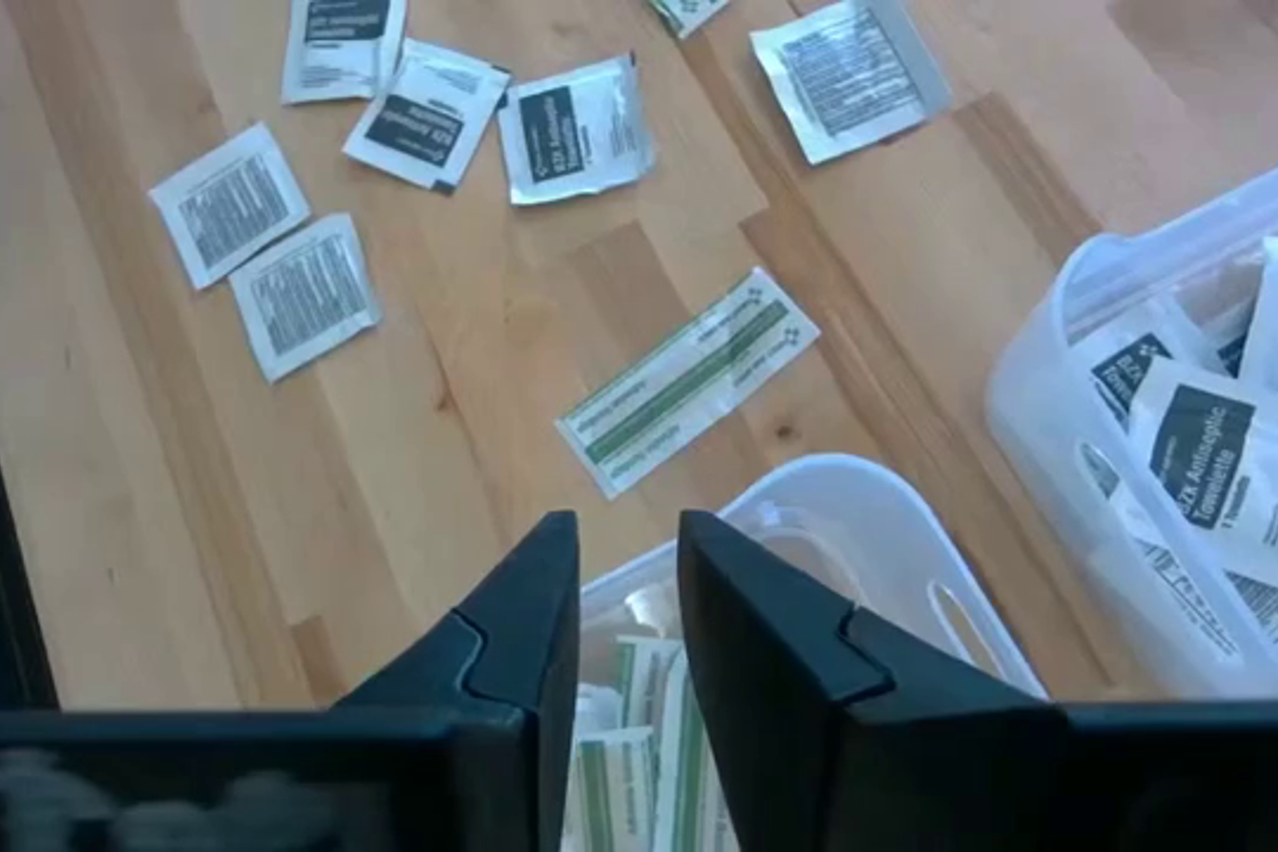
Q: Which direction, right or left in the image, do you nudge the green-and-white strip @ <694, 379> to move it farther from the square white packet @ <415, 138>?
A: Right.
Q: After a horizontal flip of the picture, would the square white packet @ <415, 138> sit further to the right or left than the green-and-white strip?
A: Right.
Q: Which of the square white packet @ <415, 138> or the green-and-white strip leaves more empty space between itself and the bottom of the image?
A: The square white packet.
